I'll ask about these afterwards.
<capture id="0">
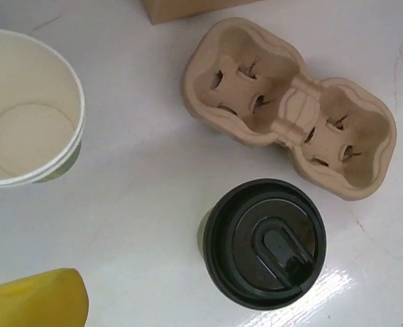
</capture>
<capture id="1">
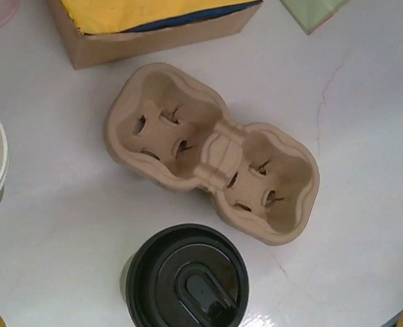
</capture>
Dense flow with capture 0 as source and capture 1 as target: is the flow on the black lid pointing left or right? Left
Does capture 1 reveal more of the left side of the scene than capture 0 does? No
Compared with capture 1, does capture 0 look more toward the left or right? Left
